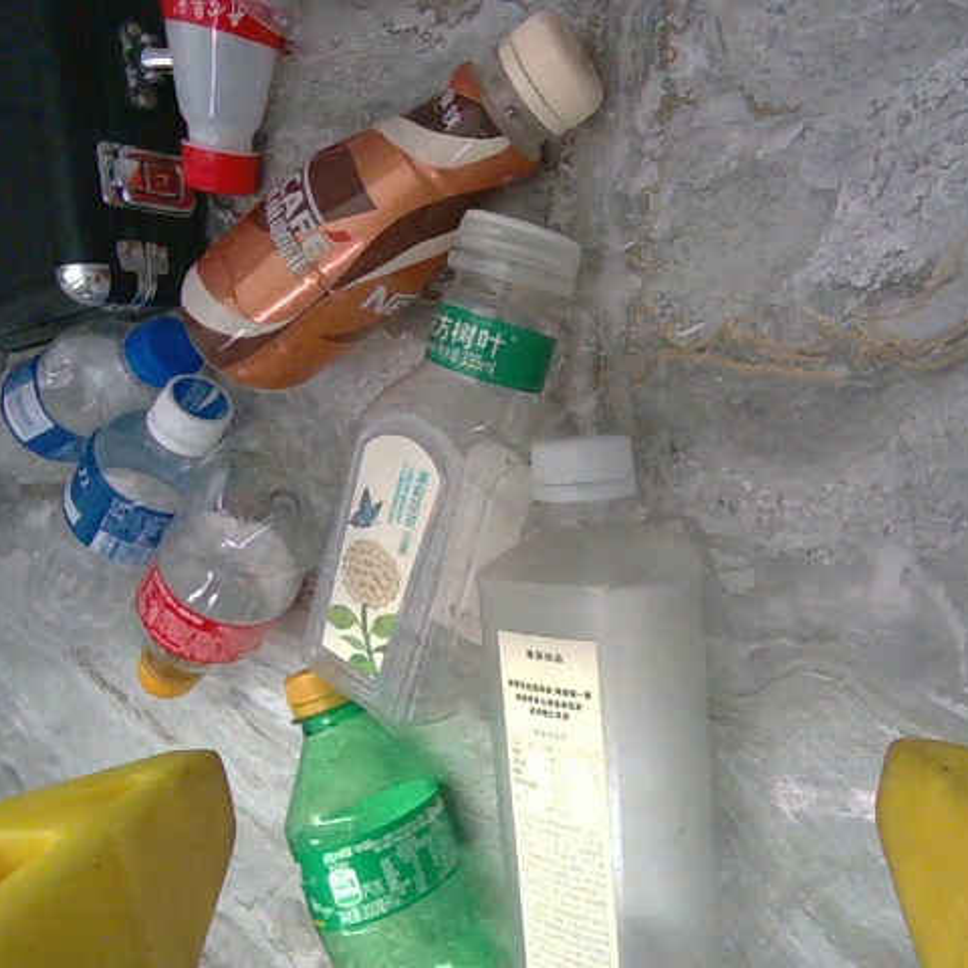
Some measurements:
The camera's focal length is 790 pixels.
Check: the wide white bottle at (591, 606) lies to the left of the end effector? no
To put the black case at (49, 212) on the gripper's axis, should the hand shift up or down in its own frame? up
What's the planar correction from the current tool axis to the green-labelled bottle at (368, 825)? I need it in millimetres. left: 67 millimetres / down: 167 millimetres
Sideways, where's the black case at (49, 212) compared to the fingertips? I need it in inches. left: 8.3 inches
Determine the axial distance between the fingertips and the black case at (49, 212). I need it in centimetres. 28.1 centimetres
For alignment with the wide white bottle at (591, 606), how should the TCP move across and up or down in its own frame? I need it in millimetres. right: 11 millimetres / down: 47 millimetres
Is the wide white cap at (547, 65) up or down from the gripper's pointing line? up
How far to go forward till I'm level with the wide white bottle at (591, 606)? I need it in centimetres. 10.7 centimetres
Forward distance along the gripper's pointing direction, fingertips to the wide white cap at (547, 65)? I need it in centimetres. 18.6 centimetres
